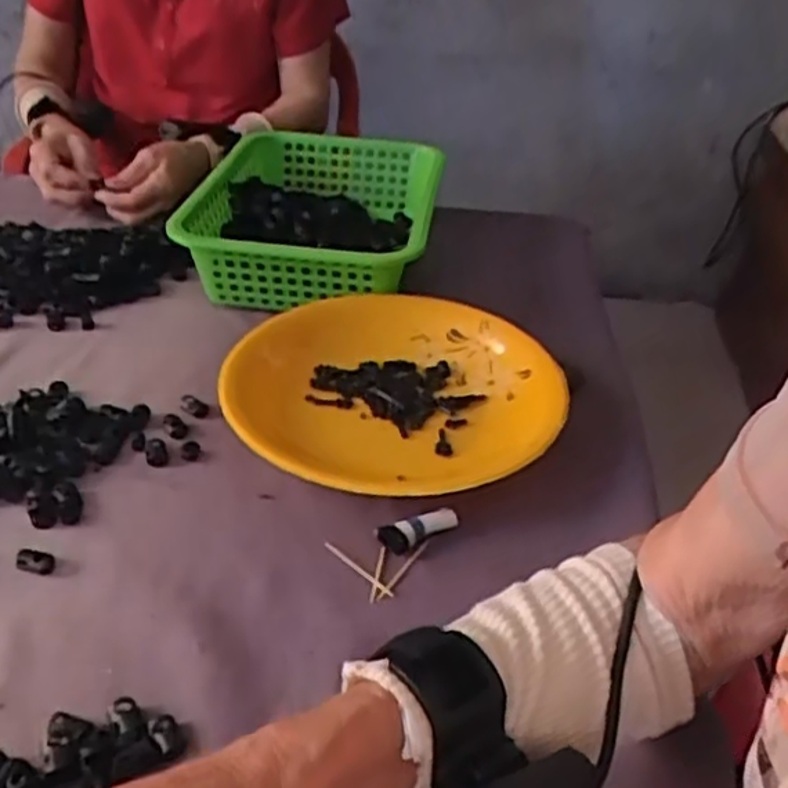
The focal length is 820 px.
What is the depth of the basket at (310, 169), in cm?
82.4
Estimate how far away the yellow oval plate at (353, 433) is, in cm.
60.9
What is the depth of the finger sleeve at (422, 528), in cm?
51.7
